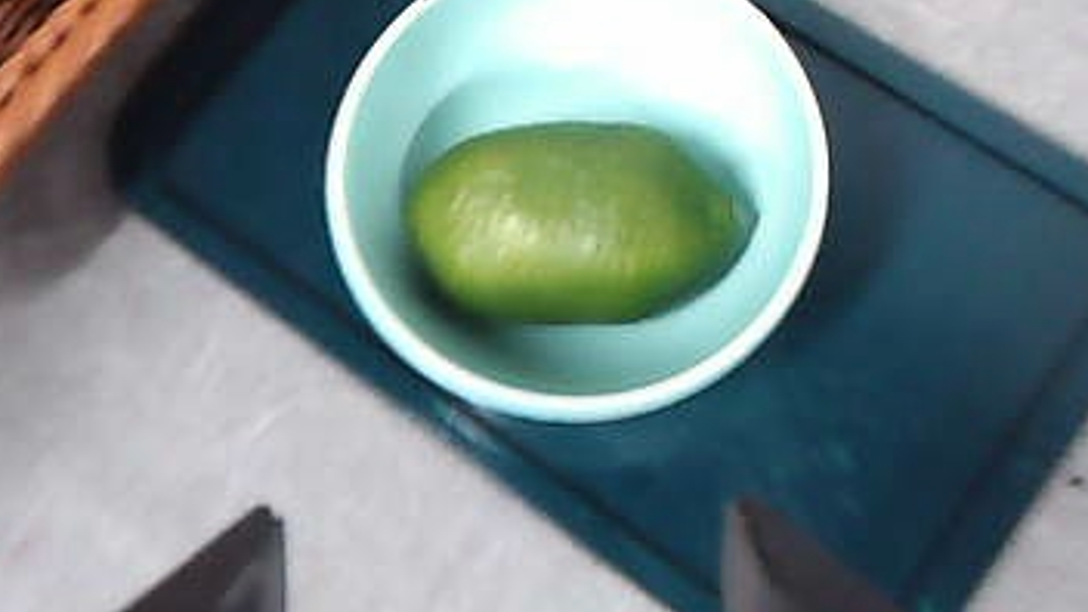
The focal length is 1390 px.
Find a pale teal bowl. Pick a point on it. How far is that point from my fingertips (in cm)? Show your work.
Where the fingertips would meet: pixel (508, 550), depth ≈ 12.3 cm
Pale teal bowl: pixel (557, 32), depth ≈ 37.2 cm
Forward = object depth − fingertip depth = 37.2 − 12.3 = 24.9 cm
Right of the fingertips ≈ 1.5 cm
Down from the fingertips ≈ -7.9 cm
Distance = √(forward² + right² + down²) = √(24.9² + 1.5² + (-7.9)²) = 26.2 cm
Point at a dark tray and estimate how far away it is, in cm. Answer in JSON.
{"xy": [984, 289], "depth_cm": 37.3}
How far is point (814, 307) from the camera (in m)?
0.38
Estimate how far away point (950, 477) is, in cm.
36.1
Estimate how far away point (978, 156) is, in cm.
38.3
